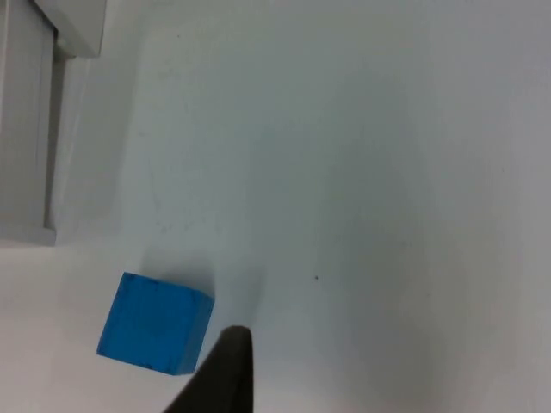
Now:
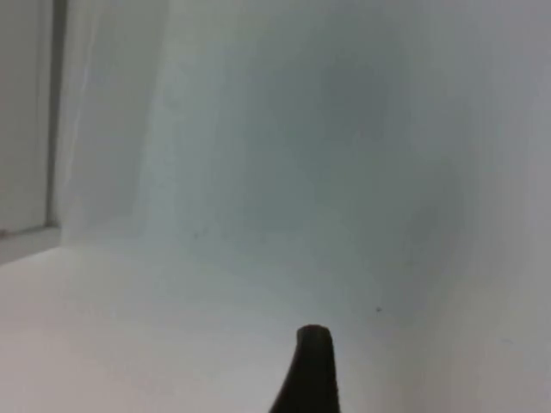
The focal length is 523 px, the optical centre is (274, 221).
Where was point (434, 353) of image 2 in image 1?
[368, 309]
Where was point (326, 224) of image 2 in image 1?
[274, 211]
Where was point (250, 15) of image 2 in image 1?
[210, 62]
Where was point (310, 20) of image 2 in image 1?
[255, 62]
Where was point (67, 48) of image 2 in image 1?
[71, 94]
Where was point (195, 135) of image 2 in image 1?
[167, 150]
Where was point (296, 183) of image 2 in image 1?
[248, 180]
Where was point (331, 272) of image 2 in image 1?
[279, 248]
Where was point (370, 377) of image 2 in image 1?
[315, 333]
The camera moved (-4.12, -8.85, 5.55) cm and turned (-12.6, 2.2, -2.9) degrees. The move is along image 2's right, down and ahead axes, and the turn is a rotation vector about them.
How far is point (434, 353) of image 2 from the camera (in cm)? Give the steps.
In image 1: (368, 309)
Lens distortion: small
Without the rotation = (368, 309) rotated by (12.6, -2.2, 2.9) degrees = (345, 197)
Shift in y = 197 - 353 = -156 px
Pixels from centre = 197 - 221 = -24 px
Depth = (focal length * move down - pixels from centre * move ahead) / shift = (523 * (-8.85) - (-24) * 5.55) / (-156) = (-4628.55 - (-133.2)) / (-156) = -4495.35 / (-156) = 28.8 cm
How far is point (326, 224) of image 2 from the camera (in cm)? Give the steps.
In image 1: (274, 211)
Lens distortion: small
Without the rotation = (274, 211) rotated by (12.6, -2.2, 2.9) degrees = (257, 93)
Shift in y = 93 - 224 = -131 px
Pixels from centre = 93 - 221 = -128 px
Depth = (focal length * move down - pixels from centre * move ahead) / shift = (523 * (-8.85) - (-128) * 5.55) / (-131) = (-4628.55 - (-710.4)) / (-131) = -3918.15 / (-131) = 29.9 cm
